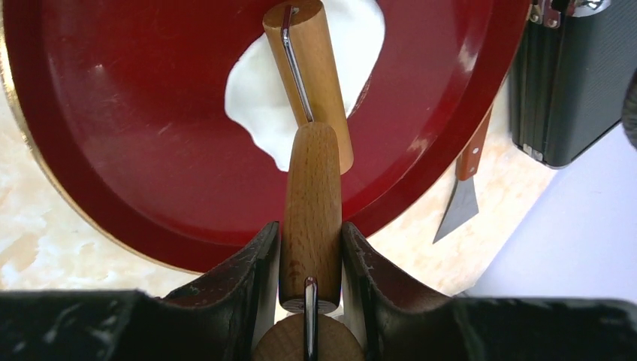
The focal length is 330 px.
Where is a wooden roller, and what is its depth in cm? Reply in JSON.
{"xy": [310, 240], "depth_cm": 12.5}
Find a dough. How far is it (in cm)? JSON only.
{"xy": [258, 104], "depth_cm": 19.4}
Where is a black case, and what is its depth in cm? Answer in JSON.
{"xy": [576, 59], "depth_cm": 22.7}
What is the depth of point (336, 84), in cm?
17.0
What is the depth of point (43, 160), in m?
0.13
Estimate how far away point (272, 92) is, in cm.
19.2
